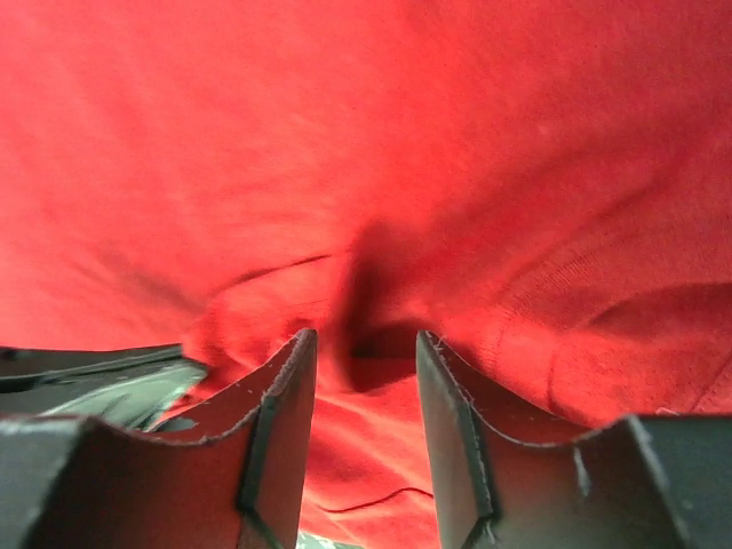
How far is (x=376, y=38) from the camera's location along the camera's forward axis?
12.6 centimetres

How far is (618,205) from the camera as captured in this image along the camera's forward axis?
118 millimetres

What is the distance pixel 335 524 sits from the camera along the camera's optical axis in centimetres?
26.2

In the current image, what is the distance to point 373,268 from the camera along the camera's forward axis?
0.168 m

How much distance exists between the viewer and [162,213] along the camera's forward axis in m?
0.213

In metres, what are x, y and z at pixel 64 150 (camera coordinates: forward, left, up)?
(0.224, 0.155, 0.065)

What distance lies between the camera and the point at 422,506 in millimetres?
232

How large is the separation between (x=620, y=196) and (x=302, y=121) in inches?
3.96

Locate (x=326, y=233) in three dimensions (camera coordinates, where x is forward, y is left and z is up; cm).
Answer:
(17.2, 1.7, 1.7)

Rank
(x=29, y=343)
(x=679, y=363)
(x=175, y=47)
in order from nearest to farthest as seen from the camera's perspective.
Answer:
(x=679, y=363)
(x=175, y=47)
(x=29, y=343)

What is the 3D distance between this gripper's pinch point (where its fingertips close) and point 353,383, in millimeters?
49

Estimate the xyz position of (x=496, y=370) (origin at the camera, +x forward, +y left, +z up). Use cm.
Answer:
(16.5, -4.7, -3.3)

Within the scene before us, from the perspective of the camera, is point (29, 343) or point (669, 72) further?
point (29, 343)

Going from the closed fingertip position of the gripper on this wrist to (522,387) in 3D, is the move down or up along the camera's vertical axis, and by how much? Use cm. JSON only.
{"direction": "down", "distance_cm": 2.0}

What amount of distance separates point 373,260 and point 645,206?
8.8cm

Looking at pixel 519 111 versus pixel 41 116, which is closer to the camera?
pixel 519 111

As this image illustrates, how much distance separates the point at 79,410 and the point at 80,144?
126 millimetres

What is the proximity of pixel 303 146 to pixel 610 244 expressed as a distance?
0.337 ft

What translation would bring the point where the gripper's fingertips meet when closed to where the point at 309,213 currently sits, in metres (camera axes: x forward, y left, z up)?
(0.022, 0.022, 0.045)

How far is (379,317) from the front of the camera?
7.02 inches

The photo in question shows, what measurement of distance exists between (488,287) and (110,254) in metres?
0.216

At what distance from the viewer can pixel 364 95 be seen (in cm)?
13.7

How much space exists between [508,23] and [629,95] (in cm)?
3.4

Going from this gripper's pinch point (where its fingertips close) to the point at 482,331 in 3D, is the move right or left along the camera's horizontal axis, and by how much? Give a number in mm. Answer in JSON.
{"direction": "right", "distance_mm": 41}

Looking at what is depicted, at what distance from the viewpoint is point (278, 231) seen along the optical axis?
183mm

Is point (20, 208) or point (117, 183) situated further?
point (20, 208)

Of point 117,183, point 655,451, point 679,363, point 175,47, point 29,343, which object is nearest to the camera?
point 655,451
